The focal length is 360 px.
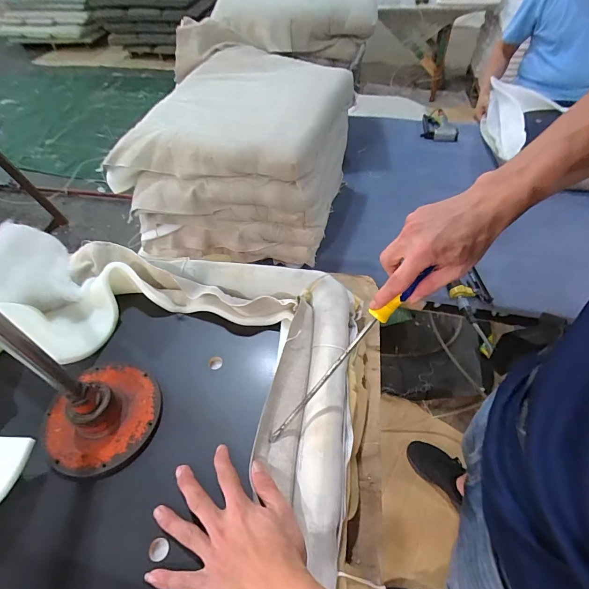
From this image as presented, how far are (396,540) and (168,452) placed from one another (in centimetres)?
91.1

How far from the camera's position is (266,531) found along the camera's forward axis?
0.34 meters

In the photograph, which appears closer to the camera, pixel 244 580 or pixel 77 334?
pixel 244 580

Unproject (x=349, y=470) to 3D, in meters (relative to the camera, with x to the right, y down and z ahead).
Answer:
(0.066, 0.211, 0.432)

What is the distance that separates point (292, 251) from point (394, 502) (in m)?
0.82

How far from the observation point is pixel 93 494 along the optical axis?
1.367 feet

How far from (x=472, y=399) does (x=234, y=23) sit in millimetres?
1460

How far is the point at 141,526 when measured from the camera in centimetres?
39.6

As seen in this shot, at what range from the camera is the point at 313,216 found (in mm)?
902

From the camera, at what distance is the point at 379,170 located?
1.36 m

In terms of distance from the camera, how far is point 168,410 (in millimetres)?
471

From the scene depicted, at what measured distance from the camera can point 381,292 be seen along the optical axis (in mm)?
395

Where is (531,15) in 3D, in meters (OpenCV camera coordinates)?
(0.914, -1.077, 1.394)

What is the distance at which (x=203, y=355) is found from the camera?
526mm

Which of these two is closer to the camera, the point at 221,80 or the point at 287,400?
the point at 287,400

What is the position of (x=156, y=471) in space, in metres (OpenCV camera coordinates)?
(-0.164, 0.210, 0.429)

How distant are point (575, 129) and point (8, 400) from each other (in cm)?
71.7

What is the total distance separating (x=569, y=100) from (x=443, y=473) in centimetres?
158.1

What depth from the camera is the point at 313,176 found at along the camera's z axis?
0.82 meters

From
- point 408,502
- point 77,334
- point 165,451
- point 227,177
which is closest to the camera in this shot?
point 165,451

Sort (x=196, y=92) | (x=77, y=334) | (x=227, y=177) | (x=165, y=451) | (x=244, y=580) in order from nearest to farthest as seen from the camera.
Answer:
(x=244, y=580)
(x=165, y=451)
(x=77, y=334)
(x=227, y=177)
(x=196, y=92)

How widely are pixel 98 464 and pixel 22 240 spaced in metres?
0.33

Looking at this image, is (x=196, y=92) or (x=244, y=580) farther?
(x=196, y=92)
